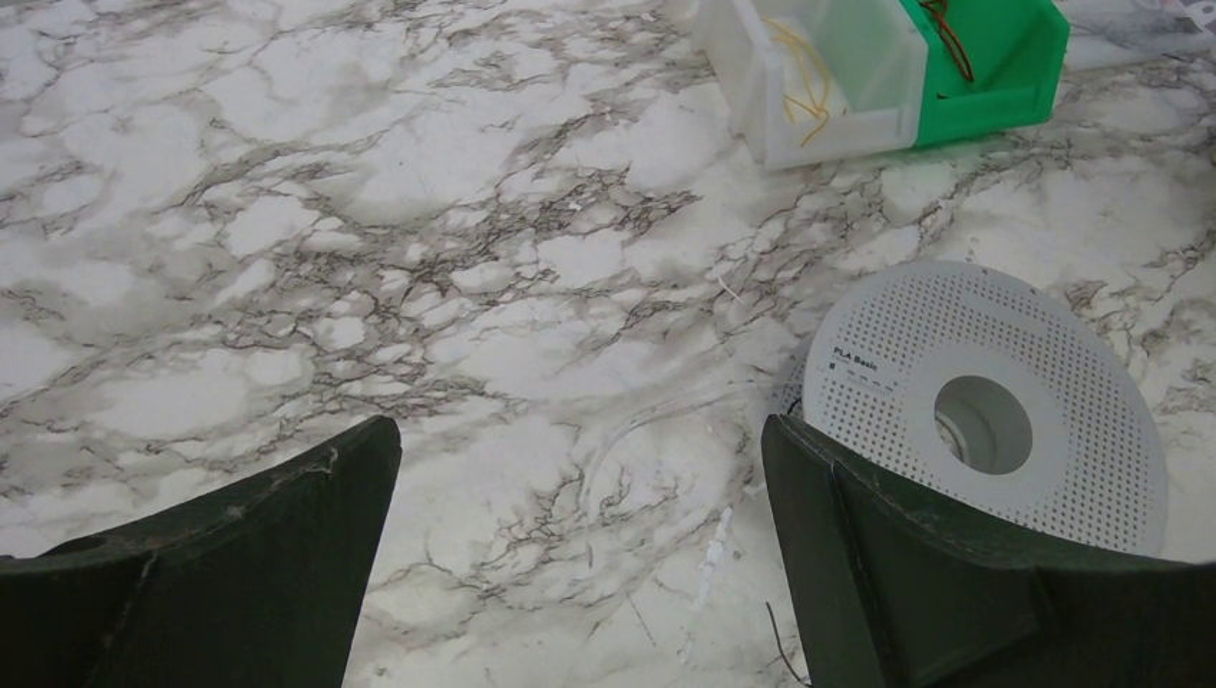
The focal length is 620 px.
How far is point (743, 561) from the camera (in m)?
0.351
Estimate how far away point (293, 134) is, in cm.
43.5
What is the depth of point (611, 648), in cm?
32.6
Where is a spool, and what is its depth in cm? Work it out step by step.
Pixel: (990, 409)
Opposite edges: (824, 317), (1165, 468)
Apparent size = √((1165 - 824)² + (468 - 317)²) = 373 px
True size ≈ 19.5 cm
Distance = focal length · true size / apparent size = 620 · 19.5 / 373 = 32.4 cm
